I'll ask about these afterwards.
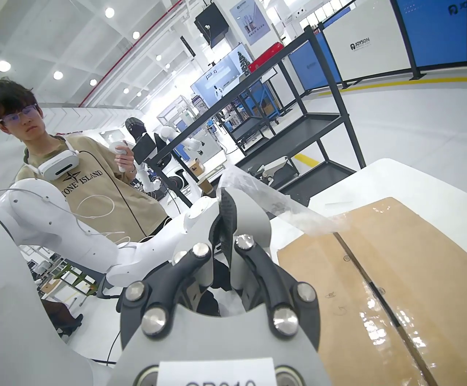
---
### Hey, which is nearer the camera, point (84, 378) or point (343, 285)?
Point (343, 285), I think.

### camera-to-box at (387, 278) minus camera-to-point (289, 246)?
-5.7 inches.

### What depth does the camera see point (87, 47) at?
153.9 inches, roughly.

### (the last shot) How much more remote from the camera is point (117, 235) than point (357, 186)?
6.5 inches behind.

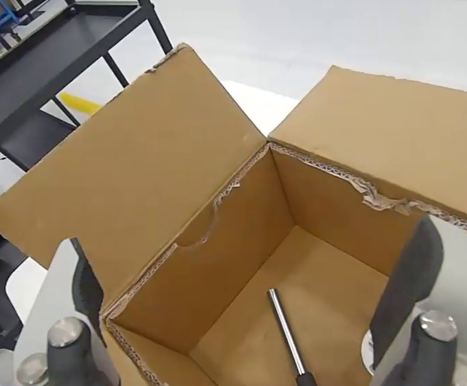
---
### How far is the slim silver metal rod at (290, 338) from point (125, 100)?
About 11.5 inches.

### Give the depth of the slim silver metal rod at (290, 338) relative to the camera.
Estimated at 14.1 inches.

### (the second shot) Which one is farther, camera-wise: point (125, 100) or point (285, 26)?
I think point (285, 26).

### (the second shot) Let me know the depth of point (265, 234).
Somewhere near 16.2 inches.

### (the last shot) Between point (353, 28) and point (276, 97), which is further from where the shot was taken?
Farther: point (353, 28)

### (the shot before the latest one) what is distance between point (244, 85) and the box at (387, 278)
Straight line: 27.0 inches.

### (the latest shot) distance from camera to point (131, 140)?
Looks like 11.8 inches.

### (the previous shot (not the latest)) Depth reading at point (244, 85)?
It's 25.5 inches away.

